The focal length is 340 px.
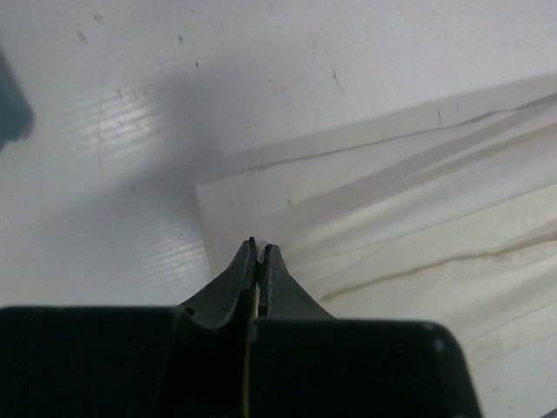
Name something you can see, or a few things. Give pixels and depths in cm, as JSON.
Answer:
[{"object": "t-shirt", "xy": [410, 218], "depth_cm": 25.3}]

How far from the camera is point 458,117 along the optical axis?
0.814 feet

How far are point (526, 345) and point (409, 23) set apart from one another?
0.334 meters

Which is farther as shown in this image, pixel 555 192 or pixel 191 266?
pixel 555 192

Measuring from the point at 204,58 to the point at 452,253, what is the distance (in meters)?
0.237

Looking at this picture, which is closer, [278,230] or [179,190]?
[179,190]

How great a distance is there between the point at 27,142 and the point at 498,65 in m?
0.310

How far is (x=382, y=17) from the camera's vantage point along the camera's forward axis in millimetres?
214

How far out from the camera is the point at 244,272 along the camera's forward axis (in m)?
0.106

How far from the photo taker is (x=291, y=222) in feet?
0.764

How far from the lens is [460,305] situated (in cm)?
29.4

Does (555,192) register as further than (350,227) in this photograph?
Yes

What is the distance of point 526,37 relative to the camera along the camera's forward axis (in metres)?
0.246

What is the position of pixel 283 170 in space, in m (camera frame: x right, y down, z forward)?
(0.004, -0.027, 0.223)

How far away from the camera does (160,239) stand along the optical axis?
0.213 meters

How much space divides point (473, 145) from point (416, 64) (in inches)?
3.11

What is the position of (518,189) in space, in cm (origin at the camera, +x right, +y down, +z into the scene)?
(19.5, -1.8, 27.3)

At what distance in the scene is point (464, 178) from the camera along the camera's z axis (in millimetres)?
256
